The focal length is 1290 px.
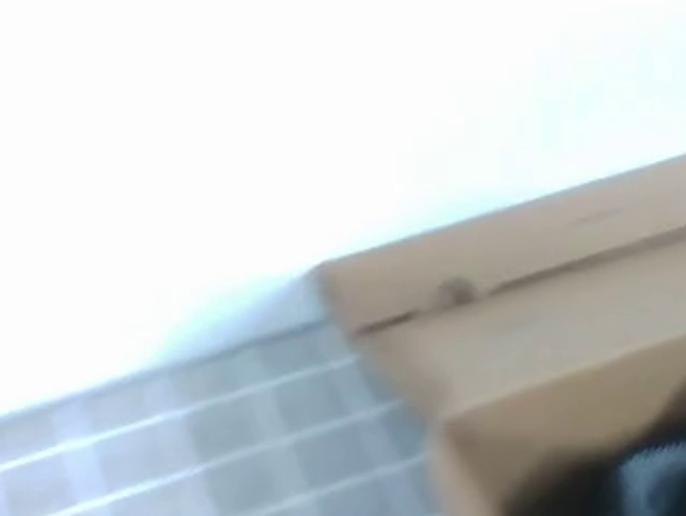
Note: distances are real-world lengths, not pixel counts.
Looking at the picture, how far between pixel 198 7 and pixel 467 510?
10.36 inches

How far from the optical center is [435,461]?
52.2 cm

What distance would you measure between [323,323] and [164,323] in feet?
0.299

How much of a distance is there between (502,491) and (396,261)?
0.634 ft

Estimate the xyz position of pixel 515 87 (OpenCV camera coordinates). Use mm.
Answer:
(90, -90, 683)

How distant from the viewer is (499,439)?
0.547 m

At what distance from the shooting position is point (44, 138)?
2.056 ft

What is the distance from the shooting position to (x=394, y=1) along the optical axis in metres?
0.631

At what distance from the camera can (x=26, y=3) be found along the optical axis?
1.913 ft

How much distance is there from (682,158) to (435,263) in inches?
6.20

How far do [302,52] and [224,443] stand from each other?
8.39 inches

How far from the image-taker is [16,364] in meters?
0.710

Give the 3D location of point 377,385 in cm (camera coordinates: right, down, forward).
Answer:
(1.9, 7.0, 71.2)

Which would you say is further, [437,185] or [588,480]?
[437,185]

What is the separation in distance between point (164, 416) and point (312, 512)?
113mm

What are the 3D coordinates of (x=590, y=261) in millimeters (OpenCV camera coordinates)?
(144, 1, 750)

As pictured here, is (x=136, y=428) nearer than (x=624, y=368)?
No

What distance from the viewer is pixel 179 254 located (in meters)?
0.692

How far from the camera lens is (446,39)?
2.142 ft

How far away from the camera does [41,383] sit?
2.376ft
